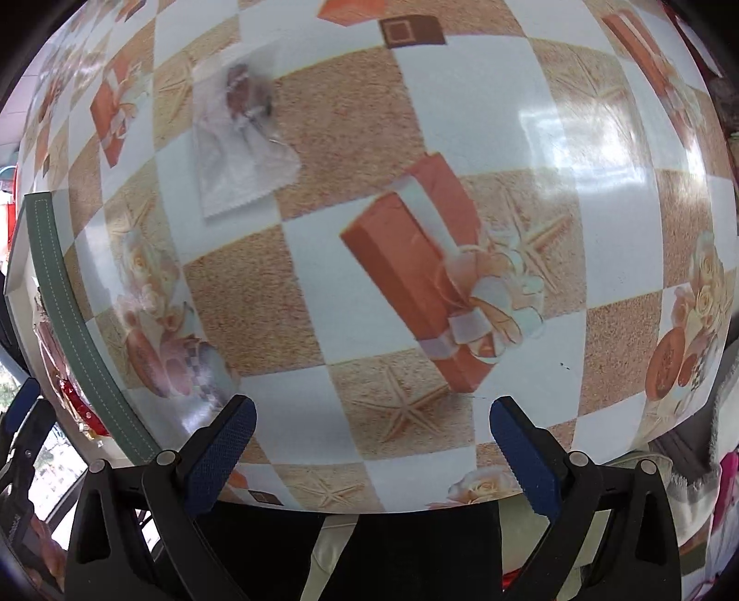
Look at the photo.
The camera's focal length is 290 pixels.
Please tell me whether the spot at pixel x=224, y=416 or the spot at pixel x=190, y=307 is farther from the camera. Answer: the spot at pixel x=190, y=307
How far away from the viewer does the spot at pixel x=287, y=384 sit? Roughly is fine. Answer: ~0.14 m
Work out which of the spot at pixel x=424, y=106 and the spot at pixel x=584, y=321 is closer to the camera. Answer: the spot at pixel x=424, y=106
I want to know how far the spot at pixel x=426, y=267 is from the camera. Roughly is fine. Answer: ~0.11 m
